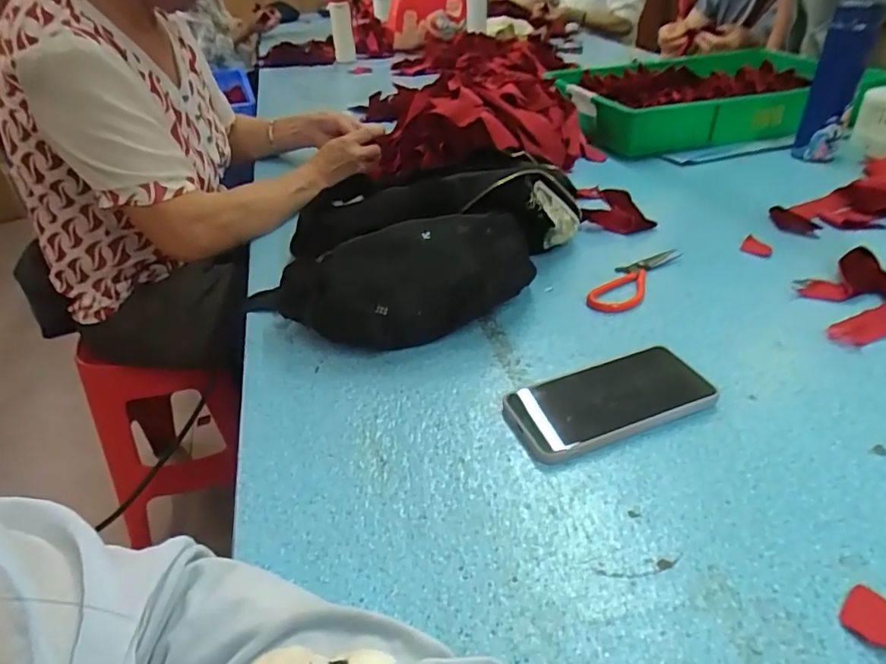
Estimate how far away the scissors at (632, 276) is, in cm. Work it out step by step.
Edges: (598, 311), (671, 249)
Physical size parallel to the image plane ≈ 10.9 cm
Size in pixels = sqrt((671 - 598)^2 + (311 - 249)^2) = 96 px
Focal length ≈ 560 px
Distance from the camera = focal length * physical size / size in pixels = 560 * 10.9 / 96 = 63.6 cm
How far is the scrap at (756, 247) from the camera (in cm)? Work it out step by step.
Edges: (743, 240), (770, 256)
Physical size parallel to the image plane ≈ 3.8 cm
Size in pixels = sqrt((770 - 743)^2 + (256 - 240)^2) = 31 px
Distance from the camera = focal length * physical size / size in pixels = 560 * 3.8 / 31 = 68.6 cm
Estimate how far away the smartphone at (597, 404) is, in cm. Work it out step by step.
Edges: (517, 438), (698, 373)
Physical size parallel to the image plane ≈ 16.1 cm
Size in pixels = sqrt((698 - 517)^2 + (438 - 373)^2) = 192 px
Distance from the camera = focal length * physical size / size in pixels = 560 * 16.1 / 192 = 47.0 cm
